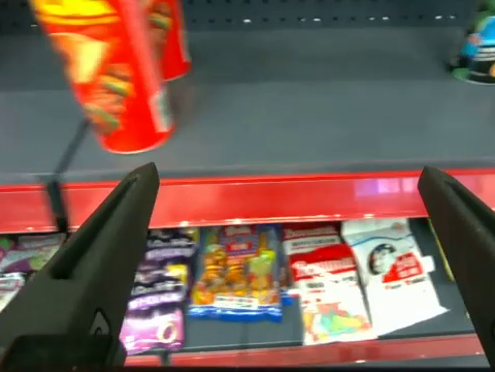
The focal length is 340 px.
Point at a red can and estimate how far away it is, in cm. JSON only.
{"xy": [95, 29], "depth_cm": 21.9}
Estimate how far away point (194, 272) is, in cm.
64.4
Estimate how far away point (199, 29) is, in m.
0.473
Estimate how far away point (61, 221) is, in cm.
28.1
